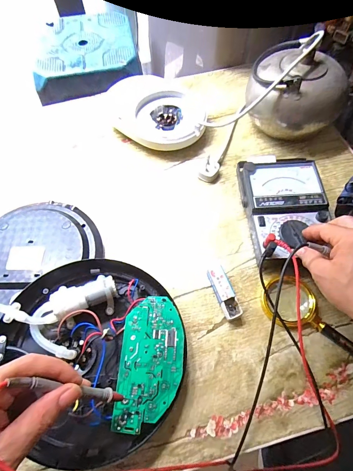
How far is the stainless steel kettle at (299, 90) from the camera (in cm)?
51.5
